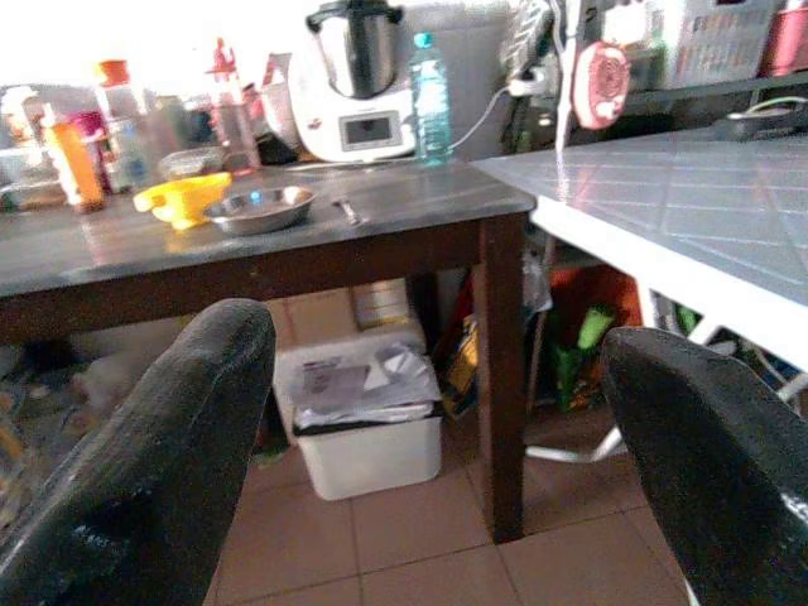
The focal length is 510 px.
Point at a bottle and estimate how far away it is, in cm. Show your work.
Position in the image: (427, 68)
Edge pixels: (413, 99), (447, 96)
Span in the image = √((447 − 413)² + (99 − 96)²) = 34 px
Physical span ≈ 6.1 cm
Depth = focal length × physical span / span in the image = 510 × 6.1 / 34 = 91.5 cm
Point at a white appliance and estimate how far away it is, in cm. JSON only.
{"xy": [344, 129], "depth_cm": 100.7}
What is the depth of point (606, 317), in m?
1.14
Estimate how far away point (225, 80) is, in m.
1.02
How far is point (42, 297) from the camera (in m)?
0.62
